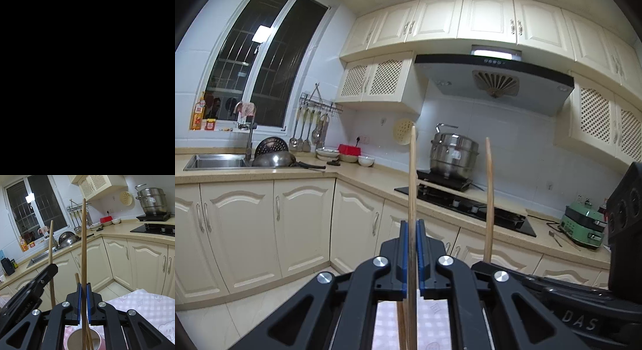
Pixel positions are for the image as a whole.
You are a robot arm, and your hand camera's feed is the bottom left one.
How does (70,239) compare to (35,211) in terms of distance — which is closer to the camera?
(70,239)

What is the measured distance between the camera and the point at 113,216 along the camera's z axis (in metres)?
1.517

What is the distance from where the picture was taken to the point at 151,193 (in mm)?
499

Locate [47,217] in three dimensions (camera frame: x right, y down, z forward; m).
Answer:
(-0.667, -0.740, 1.377)

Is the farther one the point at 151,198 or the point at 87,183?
the point at 87,183

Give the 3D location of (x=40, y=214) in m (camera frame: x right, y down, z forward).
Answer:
(-0.766, -0.796, 1.309)

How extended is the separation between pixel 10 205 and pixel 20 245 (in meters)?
0.756

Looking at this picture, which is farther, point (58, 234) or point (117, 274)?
point (58, 234)

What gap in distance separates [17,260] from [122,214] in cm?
181.4

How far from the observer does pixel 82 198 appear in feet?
4.686

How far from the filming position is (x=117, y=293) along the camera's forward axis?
122.9cm

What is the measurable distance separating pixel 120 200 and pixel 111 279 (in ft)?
3.973

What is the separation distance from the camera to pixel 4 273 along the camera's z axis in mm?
1063

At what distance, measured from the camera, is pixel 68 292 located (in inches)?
45.39

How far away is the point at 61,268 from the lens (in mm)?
1037

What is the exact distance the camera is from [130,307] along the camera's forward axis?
29.0cm

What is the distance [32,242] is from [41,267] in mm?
687
